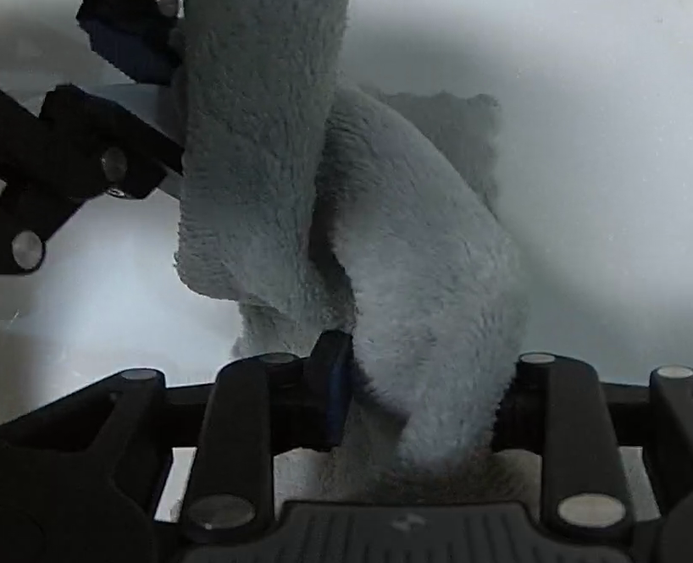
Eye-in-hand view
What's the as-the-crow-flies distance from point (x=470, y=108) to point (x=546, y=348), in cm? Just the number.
9.4

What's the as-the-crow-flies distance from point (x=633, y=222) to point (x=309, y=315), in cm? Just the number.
14.1

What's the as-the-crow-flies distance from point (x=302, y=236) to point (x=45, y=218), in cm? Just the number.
5.5

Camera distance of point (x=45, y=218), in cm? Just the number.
12.1

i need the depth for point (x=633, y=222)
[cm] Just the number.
21.7

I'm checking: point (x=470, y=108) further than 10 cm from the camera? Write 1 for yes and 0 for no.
1

